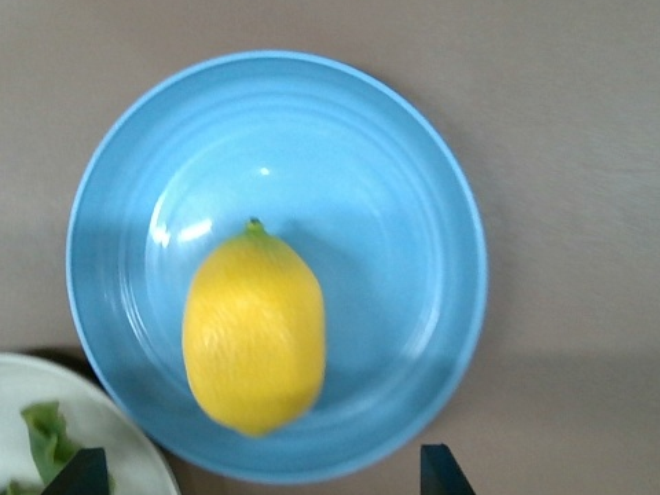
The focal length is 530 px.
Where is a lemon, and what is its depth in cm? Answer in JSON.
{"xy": [255, 332], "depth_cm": 20.4}
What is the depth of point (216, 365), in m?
0.21
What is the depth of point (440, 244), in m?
0.24
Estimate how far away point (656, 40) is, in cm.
22.6
